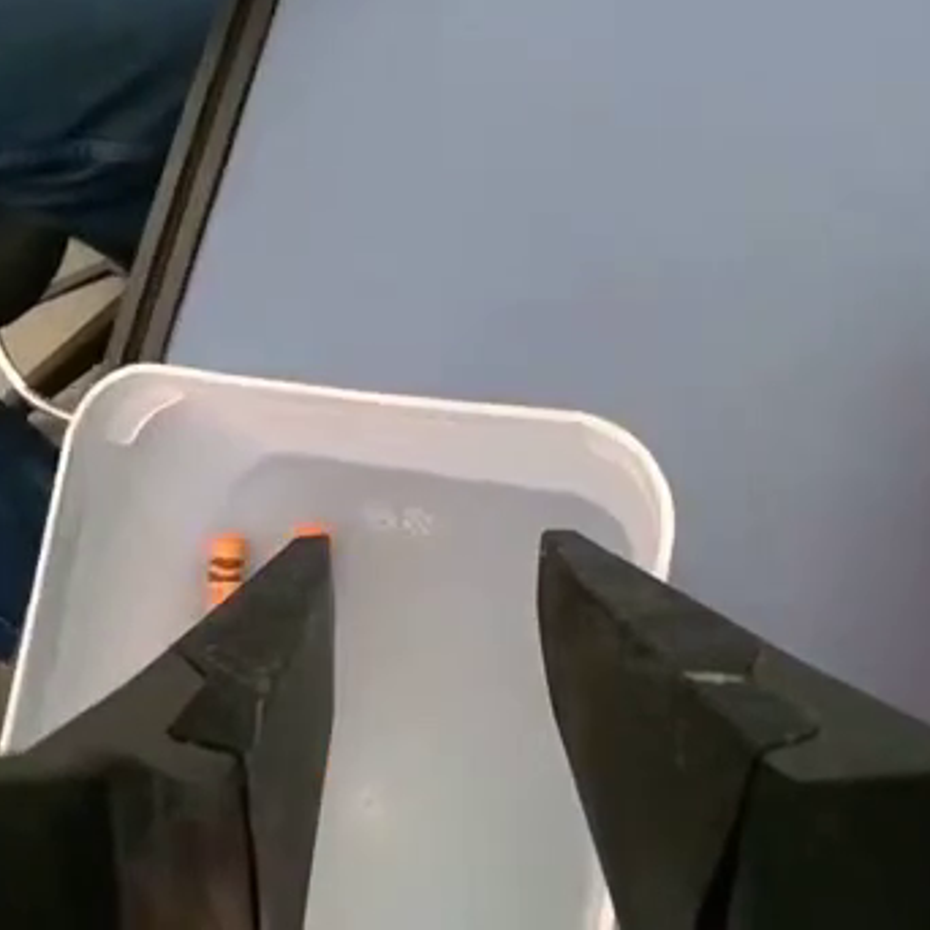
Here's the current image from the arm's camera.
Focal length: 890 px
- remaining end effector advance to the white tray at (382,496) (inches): 4.6
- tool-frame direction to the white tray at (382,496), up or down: down
